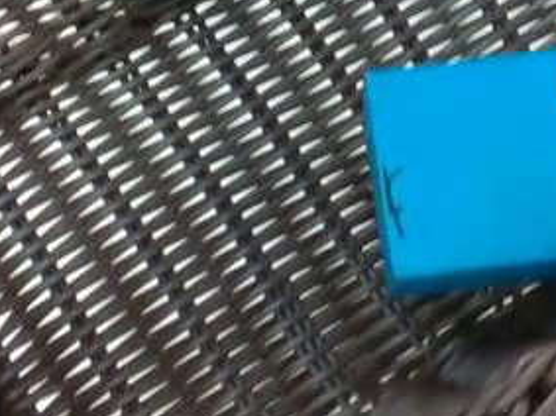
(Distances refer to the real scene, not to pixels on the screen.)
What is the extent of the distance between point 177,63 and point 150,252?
72 mm

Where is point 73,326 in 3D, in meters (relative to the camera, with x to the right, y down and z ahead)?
(-0.067, 0.039, 0.400)

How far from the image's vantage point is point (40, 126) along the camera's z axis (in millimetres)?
428

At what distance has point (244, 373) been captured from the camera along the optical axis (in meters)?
0.389

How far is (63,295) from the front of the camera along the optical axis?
1.329 feet

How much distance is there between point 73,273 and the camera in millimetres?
408

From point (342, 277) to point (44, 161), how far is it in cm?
11.3

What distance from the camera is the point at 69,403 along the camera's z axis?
15.38 inches

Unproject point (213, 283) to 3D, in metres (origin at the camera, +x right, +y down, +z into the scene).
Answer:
(-0.022, 0.025, 0.402)

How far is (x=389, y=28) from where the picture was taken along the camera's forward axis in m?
0.431

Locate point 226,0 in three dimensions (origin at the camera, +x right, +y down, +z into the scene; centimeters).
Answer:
(-1.9, -7.7, 44.2)

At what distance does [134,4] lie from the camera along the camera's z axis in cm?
43.2

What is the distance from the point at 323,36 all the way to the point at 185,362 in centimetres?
12.8

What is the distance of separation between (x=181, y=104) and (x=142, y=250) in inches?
2.21

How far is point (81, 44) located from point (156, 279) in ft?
0.302

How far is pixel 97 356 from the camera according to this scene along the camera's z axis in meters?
0.396

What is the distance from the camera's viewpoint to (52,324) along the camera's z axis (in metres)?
0.401

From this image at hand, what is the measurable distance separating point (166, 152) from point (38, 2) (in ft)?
0.216
